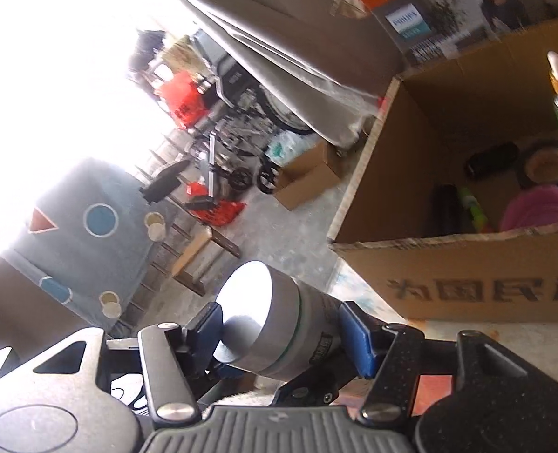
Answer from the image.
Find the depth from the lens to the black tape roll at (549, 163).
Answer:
248 millimetres
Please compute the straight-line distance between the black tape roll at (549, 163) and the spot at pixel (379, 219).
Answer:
180 millimetres
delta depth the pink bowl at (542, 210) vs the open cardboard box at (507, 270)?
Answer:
66 millimetres
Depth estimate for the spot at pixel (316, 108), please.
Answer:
1456 millimetres
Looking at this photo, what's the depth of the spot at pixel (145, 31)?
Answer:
1988 millimetres
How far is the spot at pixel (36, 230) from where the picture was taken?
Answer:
1797 millimetres
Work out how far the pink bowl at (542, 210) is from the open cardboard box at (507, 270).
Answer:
119 millimetres
